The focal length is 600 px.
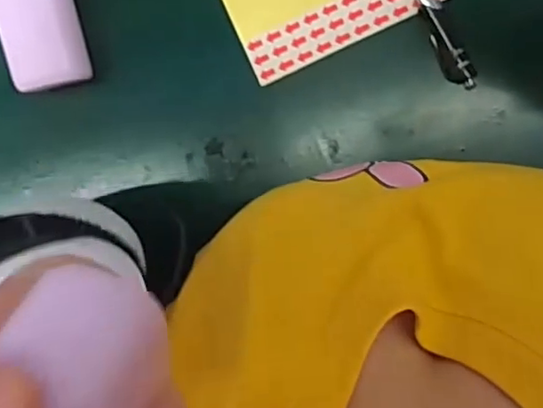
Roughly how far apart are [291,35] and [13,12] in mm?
155

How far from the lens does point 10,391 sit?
104 millimetres

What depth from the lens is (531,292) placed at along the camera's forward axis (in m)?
0.22

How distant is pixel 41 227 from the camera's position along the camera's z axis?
8.53 inches

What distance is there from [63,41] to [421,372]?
0.27m

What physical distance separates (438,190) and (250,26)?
0.509ft

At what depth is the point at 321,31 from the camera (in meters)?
0.34

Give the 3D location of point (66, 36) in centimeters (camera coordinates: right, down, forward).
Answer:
(-11.4, -9.6, 35.1)

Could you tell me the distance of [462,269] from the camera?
237mm

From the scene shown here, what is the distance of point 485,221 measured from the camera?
24.9cm

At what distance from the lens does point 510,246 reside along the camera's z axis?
9.33 inches

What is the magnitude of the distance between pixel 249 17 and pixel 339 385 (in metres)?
0.23

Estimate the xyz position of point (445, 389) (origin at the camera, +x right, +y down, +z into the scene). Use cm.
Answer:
(6.4, 6.7, 21.2)

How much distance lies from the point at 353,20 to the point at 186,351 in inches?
8.14

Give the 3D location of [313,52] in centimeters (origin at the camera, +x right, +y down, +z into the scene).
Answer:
(2.6, -8.8, 34.3)

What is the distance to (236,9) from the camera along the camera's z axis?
13.74 inches

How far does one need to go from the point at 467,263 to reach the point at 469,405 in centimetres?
5.8

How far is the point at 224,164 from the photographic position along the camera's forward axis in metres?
0.36
